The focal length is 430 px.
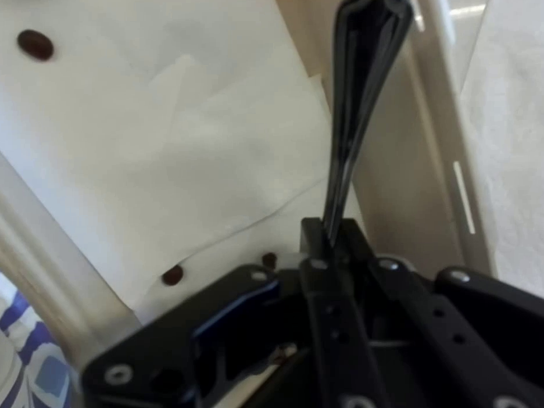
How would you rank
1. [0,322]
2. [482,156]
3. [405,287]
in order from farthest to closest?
[482,156]
[0,322]
[405,287]

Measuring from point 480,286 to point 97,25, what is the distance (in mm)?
152

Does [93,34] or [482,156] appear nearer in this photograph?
[93,34]

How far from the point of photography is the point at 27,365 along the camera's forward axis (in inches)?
6.29

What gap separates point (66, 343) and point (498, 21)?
24.0 centimetres

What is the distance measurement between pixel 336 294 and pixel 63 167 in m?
0.12

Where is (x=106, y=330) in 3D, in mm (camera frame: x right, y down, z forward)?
(-77, 59, 194)

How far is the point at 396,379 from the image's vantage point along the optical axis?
0.285 ft

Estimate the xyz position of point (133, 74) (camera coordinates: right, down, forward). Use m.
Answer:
(-0.053, -0.050, 0.161)

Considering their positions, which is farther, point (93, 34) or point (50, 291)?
point (50, 291)

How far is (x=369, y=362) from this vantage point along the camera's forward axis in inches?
3.13

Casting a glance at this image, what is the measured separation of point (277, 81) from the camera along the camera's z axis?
177 millimetres

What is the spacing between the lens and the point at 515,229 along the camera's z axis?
0.783ft

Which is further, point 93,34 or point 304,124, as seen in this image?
point 304,124

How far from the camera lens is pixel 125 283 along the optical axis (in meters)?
0.19

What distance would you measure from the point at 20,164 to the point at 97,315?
0.245 ft

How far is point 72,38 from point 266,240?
0.377ft

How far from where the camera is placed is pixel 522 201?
0.765 feet

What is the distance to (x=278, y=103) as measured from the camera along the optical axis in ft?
0.59

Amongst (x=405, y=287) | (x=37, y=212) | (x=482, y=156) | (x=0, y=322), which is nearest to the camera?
(x=405, y=287)

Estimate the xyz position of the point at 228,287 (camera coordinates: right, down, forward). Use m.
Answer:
(-0.012, 0.022, 0.114)

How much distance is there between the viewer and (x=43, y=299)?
17.0cm

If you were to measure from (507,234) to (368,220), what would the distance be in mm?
81
